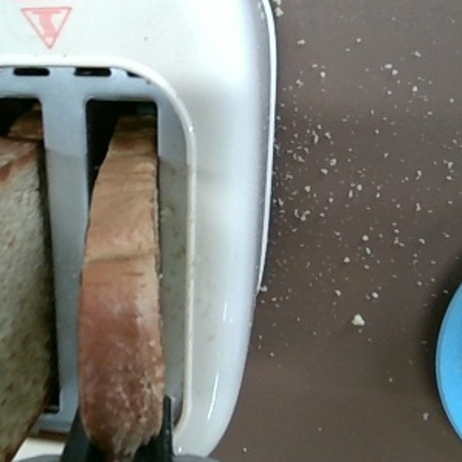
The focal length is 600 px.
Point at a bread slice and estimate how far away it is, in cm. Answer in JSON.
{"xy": [124, 292], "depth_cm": 13.1}
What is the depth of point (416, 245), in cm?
35.7
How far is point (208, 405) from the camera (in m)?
0.23
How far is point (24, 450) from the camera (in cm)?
25.0
